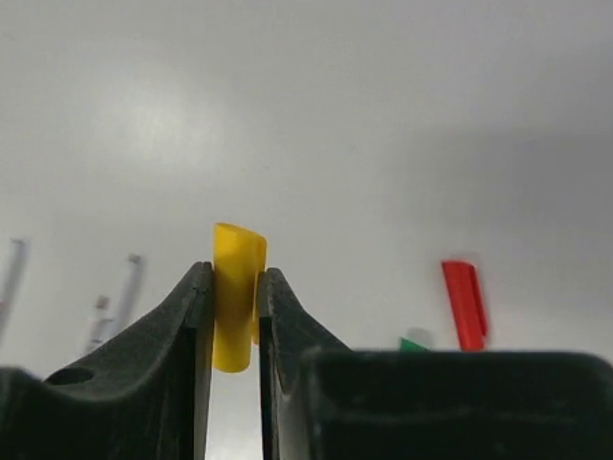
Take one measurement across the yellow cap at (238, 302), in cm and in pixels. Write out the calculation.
Actual size ≈ 4.1 cm
Edges: (238, 372), (240, 228)
Size in the image = √((240 − 238)² + (372 − 228)²) = 144 px
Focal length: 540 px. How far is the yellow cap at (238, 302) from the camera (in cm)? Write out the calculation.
Distance from the camera = focal length × actual size ÷ size in the image = 540 × 4.1 ÷ 144 = 15.4 cm
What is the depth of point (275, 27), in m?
0.296
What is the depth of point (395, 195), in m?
0.263
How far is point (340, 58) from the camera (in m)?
0.282
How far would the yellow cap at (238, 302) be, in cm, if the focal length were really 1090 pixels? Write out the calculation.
Distance from the camera = focal length × actual size ÷ size in the image = 1090 × 4.1 ÷ 144 = 31.0 cm
